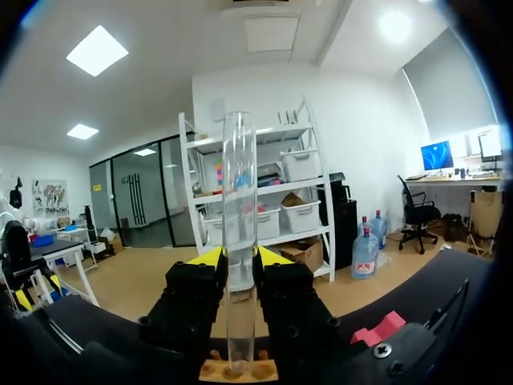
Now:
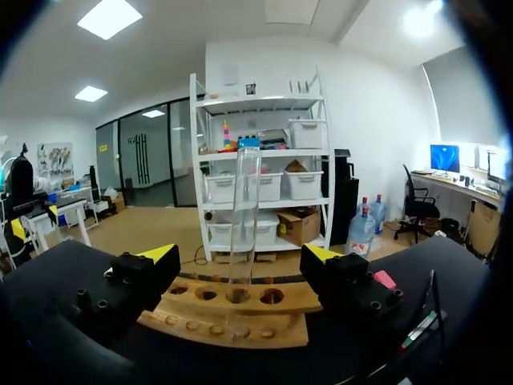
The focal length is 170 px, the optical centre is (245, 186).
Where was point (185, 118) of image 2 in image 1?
[176, 155]
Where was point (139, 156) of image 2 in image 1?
[134, 196]
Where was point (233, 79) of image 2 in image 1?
[221, 113]
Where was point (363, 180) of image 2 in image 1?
[360, 199]
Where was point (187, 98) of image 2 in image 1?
[178, 136]
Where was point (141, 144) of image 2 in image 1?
[135, 185]
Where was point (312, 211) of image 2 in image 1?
[313, 241]
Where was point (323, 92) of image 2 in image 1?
[311, 119]
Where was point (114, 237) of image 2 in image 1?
[114, 278]
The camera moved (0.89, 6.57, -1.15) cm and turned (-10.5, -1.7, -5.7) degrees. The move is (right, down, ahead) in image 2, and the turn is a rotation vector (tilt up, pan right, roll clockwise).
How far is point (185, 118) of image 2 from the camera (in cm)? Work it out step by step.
In image 1: (176, 155)
Lens distortion: too large to triangulate
Depth by eye: about 299.5 cm
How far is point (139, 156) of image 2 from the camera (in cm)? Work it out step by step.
In image 1: (134, 196)
Lens distortion: too large to triangulate
Depth by eye: about 325.7 cm
